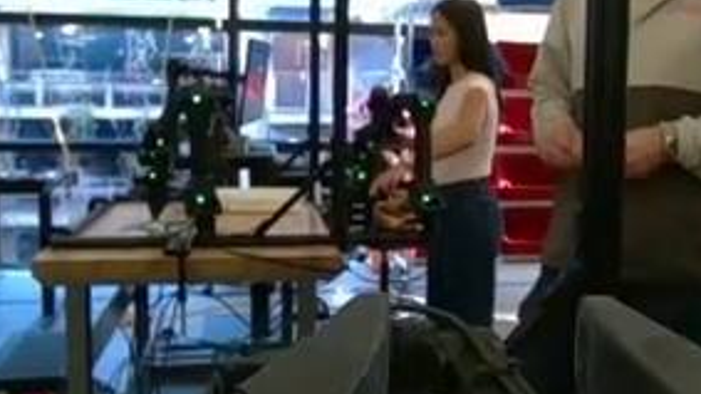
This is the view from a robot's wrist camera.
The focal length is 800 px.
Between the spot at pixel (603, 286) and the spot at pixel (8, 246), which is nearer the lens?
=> spot at pixel (603, 286)
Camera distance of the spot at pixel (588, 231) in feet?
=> 2.8
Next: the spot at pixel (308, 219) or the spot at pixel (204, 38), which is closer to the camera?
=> spot at pixel (308, 219)
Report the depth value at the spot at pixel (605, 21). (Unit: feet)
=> 2.7
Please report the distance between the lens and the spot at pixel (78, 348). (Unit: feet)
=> 7.0
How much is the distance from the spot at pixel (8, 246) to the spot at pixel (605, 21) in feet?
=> 15.2
